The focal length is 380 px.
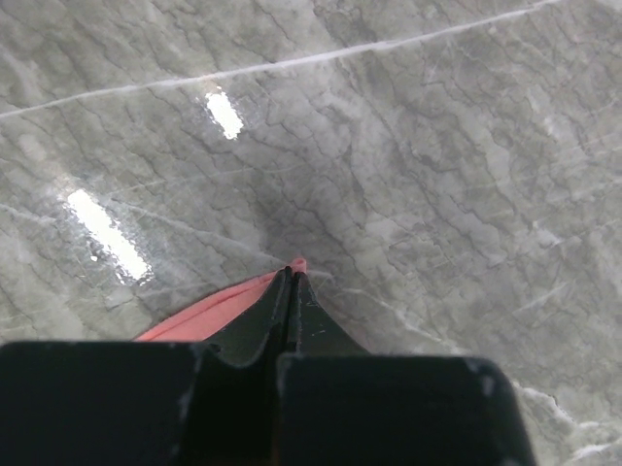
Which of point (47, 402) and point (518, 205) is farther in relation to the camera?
point (518, 205)

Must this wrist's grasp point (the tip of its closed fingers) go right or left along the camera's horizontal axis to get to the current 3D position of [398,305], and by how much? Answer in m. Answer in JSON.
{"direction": "right", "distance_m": 0.045}

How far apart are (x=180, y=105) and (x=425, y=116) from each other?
0.093m

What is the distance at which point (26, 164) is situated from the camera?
0.133 m

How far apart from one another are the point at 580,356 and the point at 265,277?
6.29 inches

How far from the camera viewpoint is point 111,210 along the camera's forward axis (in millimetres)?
140

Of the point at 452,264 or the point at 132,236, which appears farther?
the point at 452,264

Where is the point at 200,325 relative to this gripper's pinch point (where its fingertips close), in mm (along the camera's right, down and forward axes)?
(-38, 19, 3)

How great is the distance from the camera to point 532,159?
0.161m

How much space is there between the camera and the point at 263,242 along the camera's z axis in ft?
0.493

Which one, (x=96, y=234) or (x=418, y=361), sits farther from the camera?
(x=96, y=234)

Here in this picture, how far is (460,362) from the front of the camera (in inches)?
1.31

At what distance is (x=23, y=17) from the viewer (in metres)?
0.124

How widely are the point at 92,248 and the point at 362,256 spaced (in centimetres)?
10.4

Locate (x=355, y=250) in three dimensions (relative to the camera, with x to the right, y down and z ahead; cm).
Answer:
(1.9, 0.6, 15.7)

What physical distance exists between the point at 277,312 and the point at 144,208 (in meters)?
0.074

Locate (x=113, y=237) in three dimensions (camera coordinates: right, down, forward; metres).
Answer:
(-0.073, 0.001, 0.142)

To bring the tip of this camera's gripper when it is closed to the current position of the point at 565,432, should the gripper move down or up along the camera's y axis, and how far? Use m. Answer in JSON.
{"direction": "down", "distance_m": 0.083}

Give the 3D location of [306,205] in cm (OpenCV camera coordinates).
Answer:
(-0.1, -1.2, 15.0)

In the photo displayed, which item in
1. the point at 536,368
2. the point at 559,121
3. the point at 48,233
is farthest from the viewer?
the point at 536,368

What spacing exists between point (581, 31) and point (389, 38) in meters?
0.082

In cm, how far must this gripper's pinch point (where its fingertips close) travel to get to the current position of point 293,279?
1.7

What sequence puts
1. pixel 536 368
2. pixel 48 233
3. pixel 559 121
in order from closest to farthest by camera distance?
pixel 48 233 → pixel 559 121 → pixel 536 368

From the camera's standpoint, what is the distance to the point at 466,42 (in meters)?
0.147

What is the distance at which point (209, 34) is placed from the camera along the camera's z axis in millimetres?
133

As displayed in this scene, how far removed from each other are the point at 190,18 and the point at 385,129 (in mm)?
81

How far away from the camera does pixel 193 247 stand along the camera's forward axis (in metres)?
0.147
